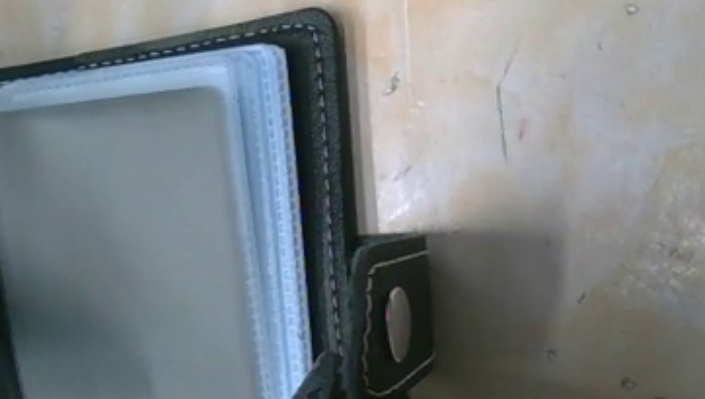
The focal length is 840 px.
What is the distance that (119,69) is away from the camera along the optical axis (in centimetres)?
16.9

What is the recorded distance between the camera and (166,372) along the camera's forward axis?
0.542 ft

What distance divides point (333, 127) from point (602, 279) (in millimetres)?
53

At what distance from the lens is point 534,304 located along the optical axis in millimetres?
135

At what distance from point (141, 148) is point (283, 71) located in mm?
34

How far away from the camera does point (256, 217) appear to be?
0.154m

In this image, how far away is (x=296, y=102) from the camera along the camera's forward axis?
0.505 ft

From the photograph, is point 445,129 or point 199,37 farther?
point 199,37

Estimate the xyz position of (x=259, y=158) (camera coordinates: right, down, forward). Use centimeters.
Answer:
(-1.7, -0.7, 15.4)

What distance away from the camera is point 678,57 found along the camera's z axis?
0.402 ft

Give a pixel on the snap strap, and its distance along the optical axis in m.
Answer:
(394, 322), 0.128 m

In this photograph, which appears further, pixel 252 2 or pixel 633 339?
pixel 252 2

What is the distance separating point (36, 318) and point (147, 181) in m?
0.043

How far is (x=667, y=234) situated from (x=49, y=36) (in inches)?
5.75

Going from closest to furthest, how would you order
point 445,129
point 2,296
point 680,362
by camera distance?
point 680,362 < point 445,129 < point 2,296

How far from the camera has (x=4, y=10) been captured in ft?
0.686

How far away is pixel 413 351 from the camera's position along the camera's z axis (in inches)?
5.26

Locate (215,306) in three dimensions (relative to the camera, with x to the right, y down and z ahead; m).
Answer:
(-0.026, 0.020, 0.159)

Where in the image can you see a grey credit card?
(115, 287)
